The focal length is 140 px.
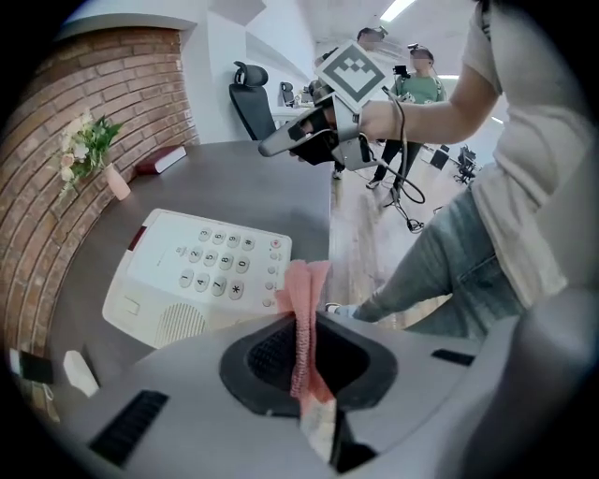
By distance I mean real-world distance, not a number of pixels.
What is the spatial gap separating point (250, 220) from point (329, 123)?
0.19 m

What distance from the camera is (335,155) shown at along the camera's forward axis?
182 millimetres

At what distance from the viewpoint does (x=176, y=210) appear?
0.794 feet

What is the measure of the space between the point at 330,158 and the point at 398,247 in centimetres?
123.3

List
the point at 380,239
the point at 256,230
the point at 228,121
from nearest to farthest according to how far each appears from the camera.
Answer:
the point at 256,230, the point at 228,121, the point at 380,239

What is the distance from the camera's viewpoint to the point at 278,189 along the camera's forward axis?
287 millimetres

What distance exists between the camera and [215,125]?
1.992 feet

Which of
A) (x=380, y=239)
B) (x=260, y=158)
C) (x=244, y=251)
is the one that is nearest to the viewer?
(x=244, y=251)

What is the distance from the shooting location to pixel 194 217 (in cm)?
15.9

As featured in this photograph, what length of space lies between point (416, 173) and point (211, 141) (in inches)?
127.41

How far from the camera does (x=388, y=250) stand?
1097 millimetres

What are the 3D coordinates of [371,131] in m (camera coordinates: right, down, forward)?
(0.094, -0.150, 0.152)

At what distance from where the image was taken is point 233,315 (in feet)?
0.38

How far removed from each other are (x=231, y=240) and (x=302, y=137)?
157mm

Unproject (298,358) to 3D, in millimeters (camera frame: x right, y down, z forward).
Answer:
(-3, 88, 87)

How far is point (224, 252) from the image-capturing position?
0.484 ft

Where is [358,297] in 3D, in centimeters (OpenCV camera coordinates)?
(38.2, 37.6, 87.0)

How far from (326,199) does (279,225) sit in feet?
0.37

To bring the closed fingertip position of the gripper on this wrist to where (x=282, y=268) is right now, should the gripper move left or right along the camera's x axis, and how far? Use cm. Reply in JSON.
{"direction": "left", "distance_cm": 3.1}

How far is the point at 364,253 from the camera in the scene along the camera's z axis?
3.526ft

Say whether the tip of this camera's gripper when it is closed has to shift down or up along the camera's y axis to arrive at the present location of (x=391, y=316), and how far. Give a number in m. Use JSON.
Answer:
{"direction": "down", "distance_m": 0.455}

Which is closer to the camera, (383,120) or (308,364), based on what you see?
(308,364)

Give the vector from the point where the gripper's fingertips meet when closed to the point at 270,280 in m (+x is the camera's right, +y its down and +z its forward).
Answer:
(-0.042, -0.011, 0.037)

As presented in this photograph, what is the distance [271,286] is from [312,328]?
65 mm

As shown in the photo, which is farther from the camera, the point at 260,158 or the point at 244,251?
the point at 260,158

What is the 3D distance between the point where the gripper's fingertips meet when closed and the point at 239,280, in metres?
0.08

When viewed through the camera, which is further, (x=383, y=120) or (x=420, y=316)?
(x=420, y=316)
